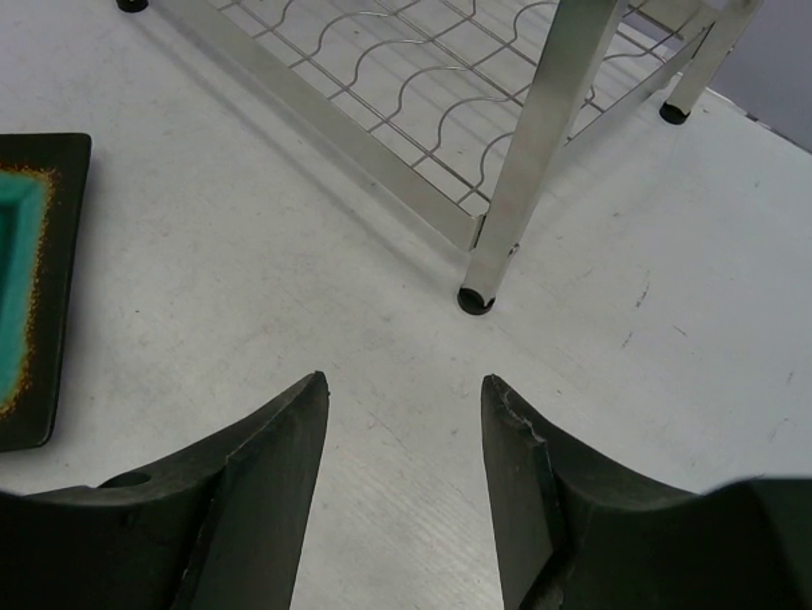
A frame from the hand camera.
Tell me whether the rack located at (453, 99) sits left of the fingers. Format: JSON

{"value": false}

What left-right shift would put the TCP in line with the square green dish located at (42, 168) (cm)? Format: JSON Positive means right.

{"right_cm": -24}

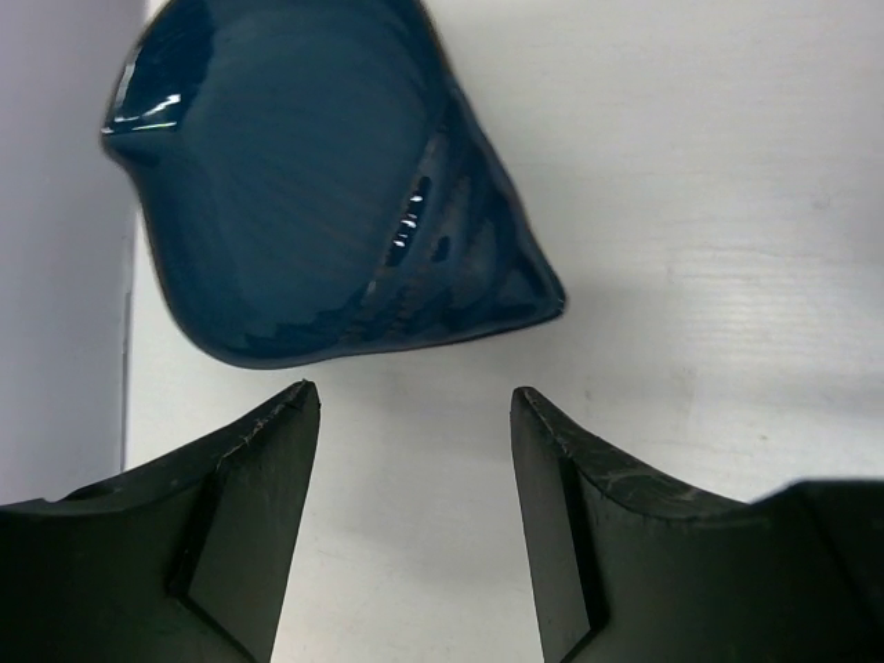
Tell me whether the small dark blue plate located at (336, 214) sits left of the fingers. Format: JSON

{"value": true}

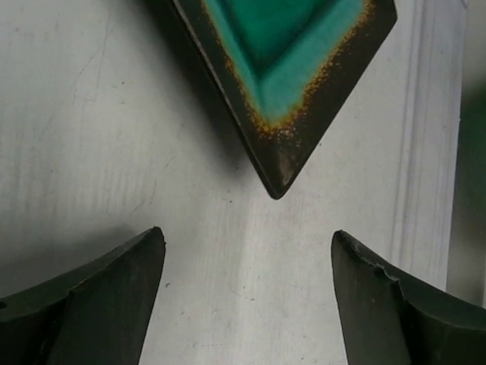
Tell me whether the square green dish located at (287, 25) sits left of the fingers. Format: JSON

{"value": false}

